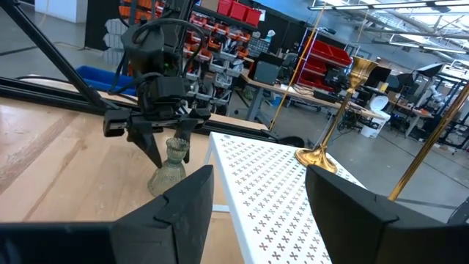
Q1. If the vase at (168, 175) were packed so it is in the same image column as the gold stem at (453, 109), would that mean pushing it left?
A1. no

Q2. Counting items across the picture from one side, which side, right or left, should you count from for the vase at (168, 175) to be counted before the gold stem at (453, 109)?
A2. left

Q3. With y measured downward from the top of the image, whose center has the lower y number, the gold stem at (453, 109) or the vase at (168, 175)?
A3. the gold stem

